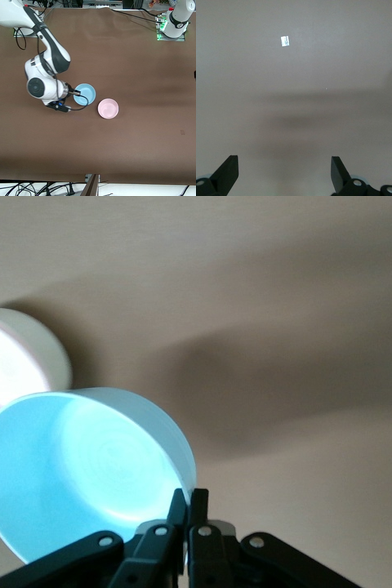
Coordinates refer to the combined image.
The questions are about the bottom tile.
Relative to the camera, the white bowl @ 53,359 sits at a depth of 0.263m.
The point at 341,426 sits 0.257m from the camera.
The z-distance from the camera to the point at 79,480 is 0.197m.
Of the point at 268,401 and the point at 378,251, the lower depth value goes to the point at 378,251.
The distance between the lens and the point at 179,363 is 0.265m.
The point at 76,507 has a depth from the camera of 0.194m.
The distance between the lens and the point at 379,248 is 0.197m.
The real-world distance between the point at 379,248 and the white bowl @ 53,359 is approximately 0.253m.
